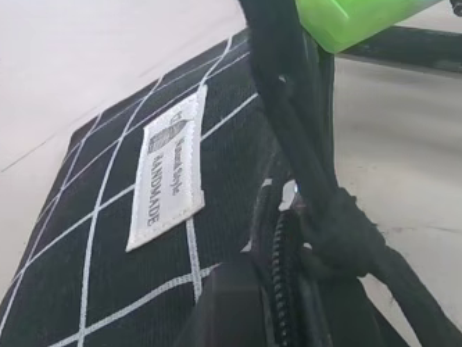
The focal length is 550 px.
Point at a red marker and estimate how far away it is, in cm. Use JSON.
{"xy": [433, 53], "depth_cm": 27.8}
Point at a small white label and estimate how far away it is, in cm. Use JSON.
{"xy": [164, 167], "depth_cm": 16.6}
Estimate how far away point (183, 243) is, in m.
0.132
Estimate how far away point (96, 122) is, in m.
0.269
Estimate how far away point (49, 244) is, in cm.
19.0
